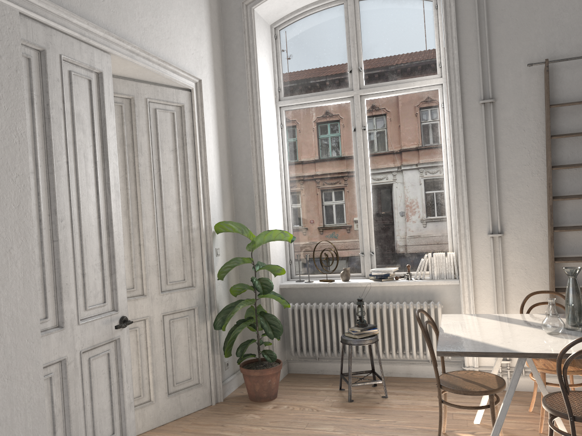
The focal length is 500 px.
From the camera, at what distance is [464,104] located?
14.6 feet

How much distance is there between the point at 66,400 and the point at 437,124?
13.1 ft

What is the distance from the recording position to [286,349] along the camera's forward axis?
17.4 ft

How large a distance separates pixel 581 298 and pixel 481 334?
702 mm

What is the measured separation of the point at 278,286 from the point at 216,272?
789 millimetres

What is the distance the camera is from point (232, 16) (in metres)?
5.11

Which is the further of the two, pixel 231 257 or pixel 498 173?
pixel 231 257

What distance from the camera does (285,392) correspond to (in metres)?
4.70

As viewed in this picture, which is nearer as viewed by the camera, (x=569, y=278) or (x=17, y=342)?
(x=17, y=342)

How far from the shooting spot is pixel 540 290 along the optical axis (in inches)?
169

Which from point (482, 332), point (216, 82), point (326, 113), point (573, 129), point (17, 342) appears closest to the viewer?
point (17, 342)

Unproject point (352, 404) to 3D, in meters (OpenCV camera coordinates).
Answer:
(0.52, 1.55, 4.28)

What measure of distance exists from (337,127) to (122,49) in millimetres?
2455

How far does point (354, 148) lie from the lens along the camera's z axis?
5246 mm

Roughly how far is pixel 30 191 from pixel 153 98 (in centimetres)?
173

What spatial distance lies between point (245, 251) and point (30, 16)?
292 cm

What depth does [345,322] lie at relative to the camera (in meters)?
4.91

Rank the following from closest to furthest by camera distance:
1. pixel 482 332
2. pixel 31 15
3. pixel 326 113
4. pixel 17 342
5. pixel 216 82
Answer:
pixel 17 342
pixel 31 15
pixel 482 332
pixel 216 82
pixel 326 113

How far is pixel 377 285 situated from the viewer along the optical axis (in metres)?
4.93

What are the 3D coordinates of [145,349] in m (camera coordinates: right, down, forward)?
(-1.16, 1.02, 4.04)

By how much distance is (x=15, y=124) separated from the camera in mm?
2639

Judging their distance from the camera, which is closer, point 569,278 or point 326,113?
point 569,278

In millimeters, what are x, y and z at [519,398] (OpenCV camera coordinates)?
(1892, 1461, 4168)
